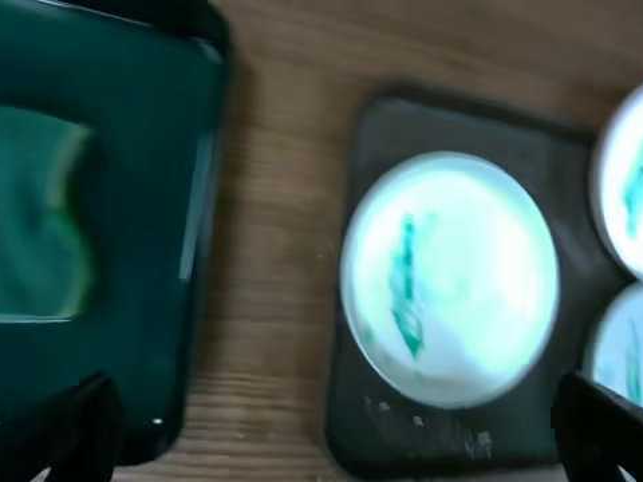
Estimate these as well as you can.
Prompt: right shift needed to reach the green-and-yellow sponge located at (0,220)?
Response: No

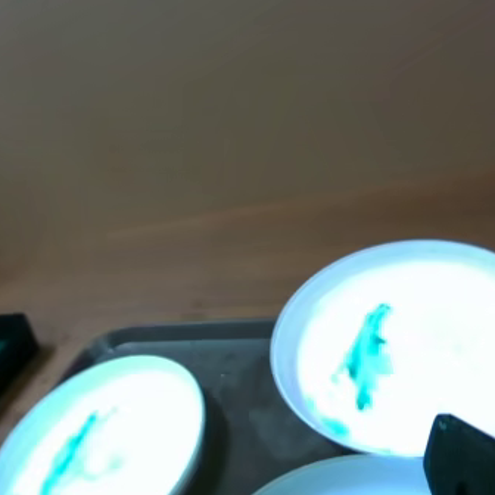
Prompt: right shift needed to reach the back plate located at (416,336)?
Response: Yes

